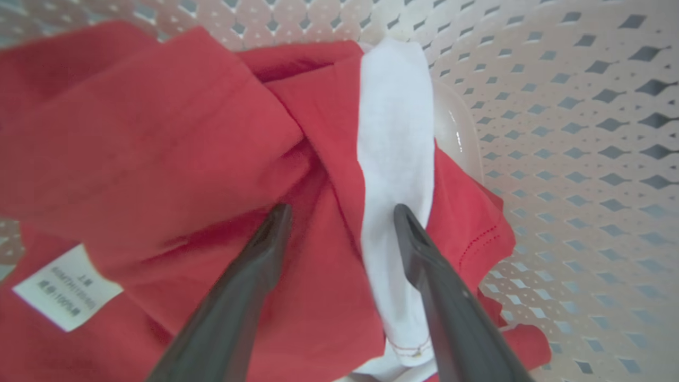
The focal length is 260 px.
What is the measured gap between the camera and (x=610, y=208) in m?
0.122

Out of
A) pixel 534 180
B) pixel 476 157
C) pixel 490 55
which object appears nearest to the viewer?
pixel 490 55

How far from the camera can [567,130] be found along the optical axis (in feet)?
0.429

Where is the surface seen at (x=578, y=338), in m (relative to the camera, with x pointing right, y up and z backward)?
(0.133, -0.086, -0.137)

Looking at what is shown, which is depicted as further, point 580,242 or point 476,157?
point 476,157

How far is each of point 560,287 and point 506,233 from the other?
0.053m

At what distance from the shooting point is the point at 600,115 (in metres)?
0.115

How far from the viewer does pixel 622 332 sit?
121 millimetres

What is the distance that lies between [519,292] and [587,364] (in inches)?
1.92

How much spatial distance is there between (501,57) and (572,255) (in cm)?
11.7

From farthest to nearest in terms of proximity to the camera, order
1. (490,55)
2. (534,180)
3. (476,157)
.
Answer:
(476,157), (534,180), (490,55)

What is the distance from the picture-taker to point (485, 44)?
12.7 centimetres

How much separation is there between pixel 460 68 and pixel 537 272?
13.5 centimetres

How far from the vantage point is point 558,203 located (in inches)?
5.71

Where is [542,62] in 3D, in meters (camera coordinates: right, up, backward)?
(0.098, 0.059, -0.122)

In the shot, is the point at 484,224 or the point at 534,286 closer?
the point at 484,224

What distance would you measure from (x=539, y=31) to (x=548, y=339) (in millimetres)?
170

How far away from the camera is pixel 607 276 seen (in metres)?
0.127

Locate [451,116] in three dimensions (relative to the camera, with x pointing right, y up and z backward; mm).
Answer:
(77, 47, -179)

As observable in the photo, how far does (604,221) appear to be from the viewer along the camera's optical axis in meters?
0.126

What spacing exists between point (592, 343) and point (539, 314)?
0.029 m

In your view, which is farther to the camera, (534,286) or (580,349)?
(534,286)

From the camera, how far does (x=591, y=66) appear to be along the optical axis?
0.108 metres
